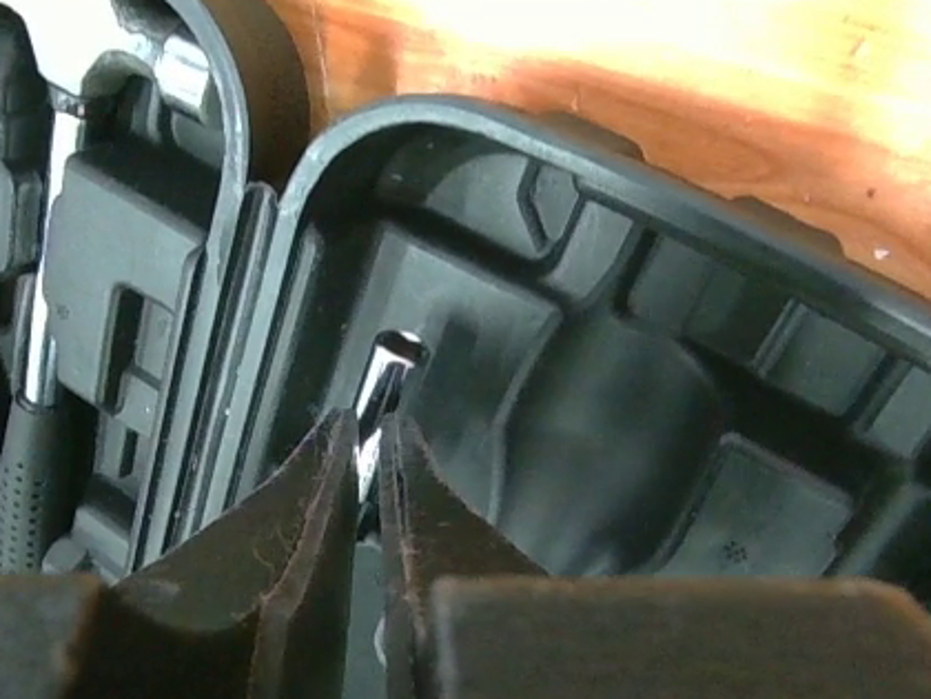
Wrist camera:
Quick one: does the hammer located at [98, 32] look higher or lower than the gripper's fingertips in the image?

Higher.

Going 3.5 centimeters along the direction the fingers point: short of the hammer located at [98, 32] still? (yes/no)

Yes.

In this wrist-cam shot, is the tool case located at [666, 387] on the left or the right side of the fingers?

Right.

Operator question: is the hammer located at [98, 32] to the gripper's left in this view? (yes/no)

Yes.

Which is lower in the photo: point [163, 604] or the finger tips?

Point [163, 604].

